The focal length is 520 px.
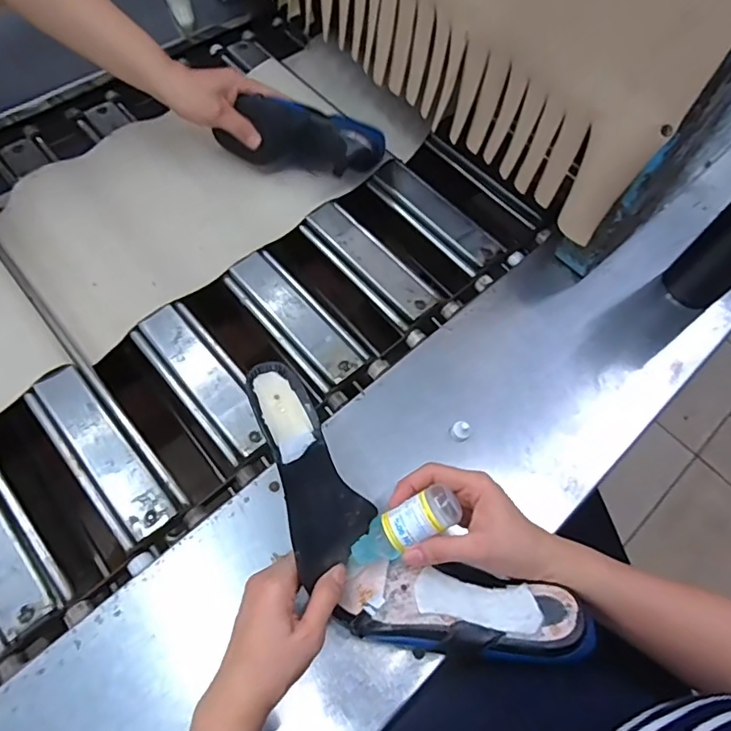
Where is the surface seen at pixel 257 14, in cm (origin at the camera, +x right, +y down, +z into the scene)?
(-19.7, -64.0, 95.0)

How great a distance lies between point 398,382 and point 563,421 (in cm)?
19.0

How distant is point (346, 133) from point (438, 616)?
1.918 ft

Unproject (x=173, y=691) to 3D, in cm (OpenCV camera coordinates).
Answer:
(-16.3, 27.8, 44.4)

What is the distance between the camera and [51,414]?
577mm

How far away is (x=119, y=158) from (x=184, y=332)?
305mm

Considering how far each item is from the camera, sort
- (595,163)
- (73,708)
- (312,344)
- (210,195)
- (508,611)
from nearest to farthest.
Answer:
1. (508,611)
2. (73,708)
3. (595,163)
4. (312,344)
5. (210,195)

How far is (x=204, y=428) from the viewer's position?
0.59m

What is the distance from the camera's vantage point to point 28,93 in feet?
2.65

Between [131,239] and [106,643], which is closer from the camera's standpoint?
[106,643]

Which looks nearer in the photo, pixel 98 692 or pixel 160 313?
pixel 98 692

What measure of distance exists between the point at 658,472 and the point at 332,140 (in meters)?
1.25

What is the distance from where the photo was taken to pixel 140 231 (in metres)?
0.69

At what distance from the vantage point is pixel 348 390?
619 millimetres

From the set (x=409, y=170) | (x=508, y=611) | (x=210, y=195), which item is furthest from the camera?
(x=409, y=170)

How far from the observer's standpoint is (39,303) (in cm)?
65.3

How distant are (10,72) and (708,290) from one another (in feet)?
3.37

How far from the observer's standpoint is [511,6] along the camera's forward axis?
1.707ft

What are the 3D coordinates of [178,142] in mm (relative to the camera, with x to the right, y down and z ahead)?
(-264, -315, 735)

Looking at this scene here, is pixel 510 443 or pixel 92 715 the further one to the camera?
pixel 510 443

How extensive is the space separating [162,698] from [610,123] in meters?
0.67

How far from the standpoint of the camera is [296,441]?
1.309 ft

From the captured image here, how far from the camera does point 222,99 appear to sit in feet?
2.17
